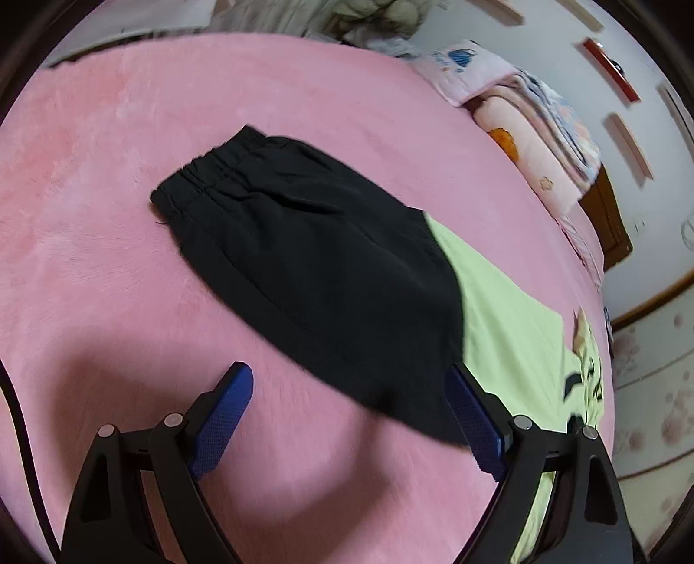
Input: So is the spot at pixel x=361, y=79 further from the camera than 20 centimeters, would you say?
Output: yep
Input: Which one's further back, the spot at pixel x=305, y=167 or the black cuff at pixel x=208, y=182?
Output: Looks like the spot at pixel x=305, y=167.
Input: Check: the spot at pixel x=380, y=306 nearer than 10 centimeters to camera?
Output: nope
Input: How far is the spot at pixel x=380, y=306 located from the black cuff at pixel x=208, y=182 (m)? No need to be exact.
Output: My estimate is 0.12 meters.
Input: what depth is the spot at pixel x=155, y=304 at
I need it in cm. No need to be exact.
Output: About 10 centimeters from the camera.
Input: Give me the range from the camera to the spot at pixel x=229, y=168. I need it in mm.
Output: Roughly 134 millimeters.
